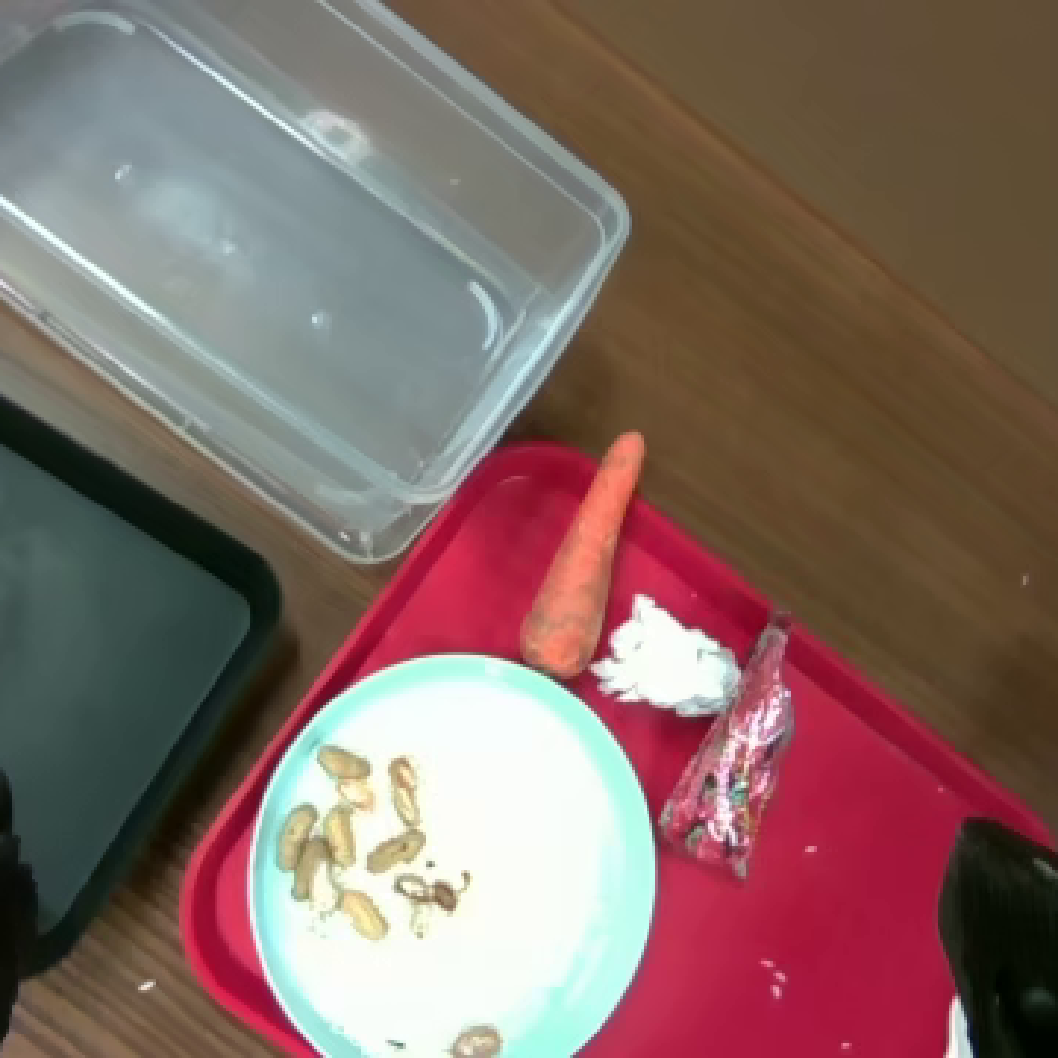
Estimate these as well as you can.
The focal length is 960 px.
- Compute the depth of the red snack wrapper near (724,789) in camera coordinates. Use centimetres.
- 48.1 centimetres
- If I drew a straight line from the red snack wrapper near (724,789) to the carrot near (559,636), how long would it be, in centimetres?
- 12.2 centimetres
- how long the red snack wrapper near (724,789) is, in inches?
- 5.2 inches
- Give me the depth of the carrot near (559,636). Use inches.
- 17.7 inches
